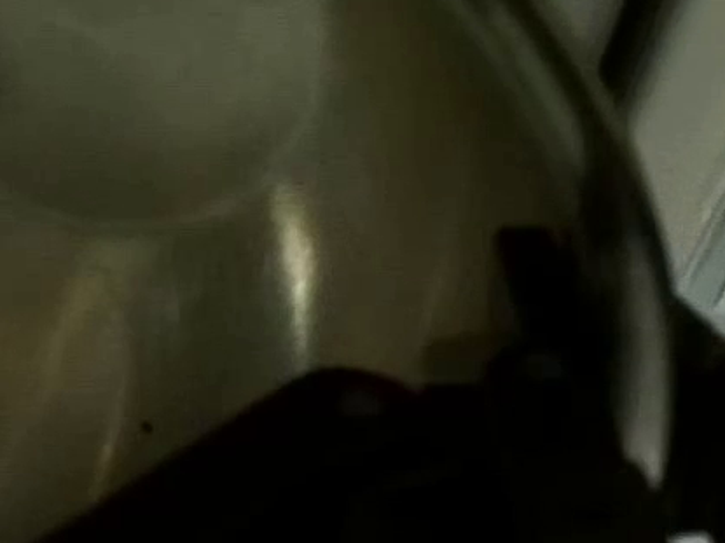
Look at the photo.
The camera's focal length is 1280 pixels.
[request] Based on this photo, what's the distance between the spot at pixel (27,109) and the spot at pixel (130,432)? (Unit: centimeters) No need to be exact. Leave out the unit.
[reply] 6
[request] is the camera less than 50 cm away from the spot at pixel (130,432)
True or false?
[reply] True
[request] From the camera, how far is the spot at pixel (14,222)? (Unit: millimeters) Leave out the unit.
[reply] 225
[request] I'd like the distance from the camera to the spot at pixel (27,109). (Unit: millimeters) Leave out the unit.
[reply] 212
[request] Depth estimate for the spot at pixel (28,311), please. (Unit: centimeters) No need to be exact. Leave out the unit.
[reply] 23
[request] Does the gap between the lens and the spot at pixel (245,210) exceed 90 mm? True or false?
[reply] True
